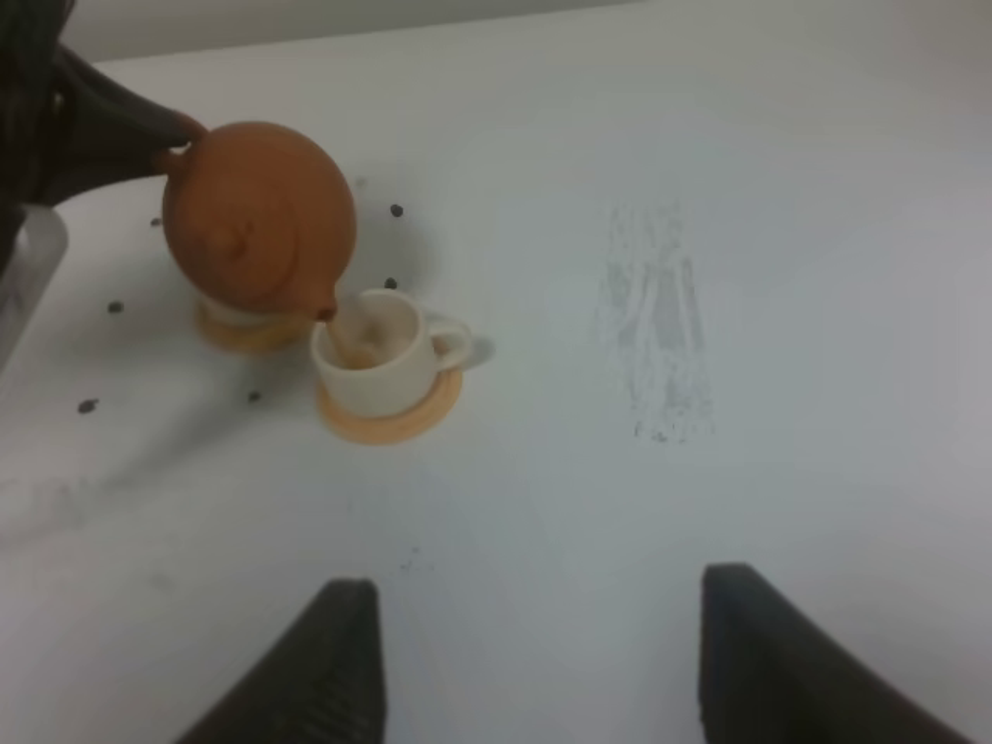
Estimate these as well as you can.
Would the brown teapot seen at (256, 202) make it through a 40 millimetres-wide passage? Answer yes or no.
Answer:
no
